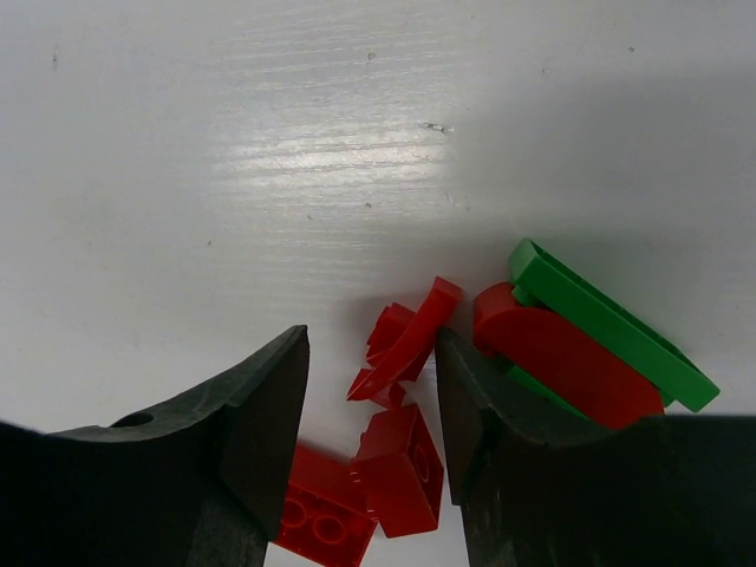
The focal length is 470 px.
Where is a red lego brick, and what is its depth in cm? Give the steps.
Pixel: (397, 466)
Edges: (375, 414), (424, 531)
Size in the image = √((424 - 375)² + (531 - 414)²) = 127 px
True size ≈ 4.3 cm
Distance = focal length × true size / size in the image = 470 × 4.3 / 127 = 15.9 cm
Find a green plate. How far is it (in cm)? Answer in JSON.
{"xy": [541, 280], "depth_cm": 12.7}
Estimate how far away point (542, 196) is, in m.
0.151
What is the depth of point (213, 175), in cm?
16.9
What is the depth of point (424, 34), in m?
0.145
